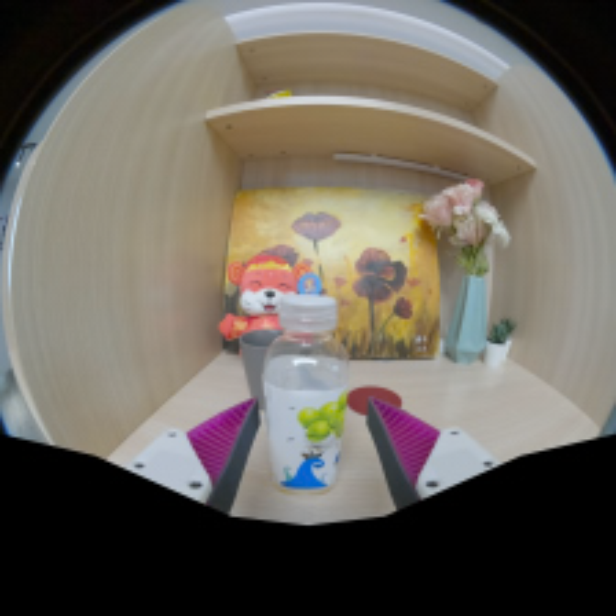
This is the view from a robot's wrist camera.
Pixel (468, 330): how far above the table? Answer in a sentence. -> Its height is 84 mm.
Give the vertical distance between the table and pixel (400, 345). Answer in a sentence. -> It's 39 mm up.
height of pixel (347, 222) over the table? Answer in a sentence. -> It's 308 mm up.
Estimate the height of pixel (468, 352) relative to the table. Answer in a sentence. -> It's 35 mm up.
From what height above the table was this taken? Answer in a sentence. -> The camera is at 206 mm.
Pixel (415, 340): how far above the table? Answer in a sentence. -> Its height is 50 mm.
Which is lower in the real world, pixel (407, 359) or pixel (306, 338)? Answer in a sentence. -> It's pixel (407, 359).
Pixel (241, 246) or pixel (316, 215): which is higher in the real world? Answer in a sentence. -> It's pixel (316, 215).
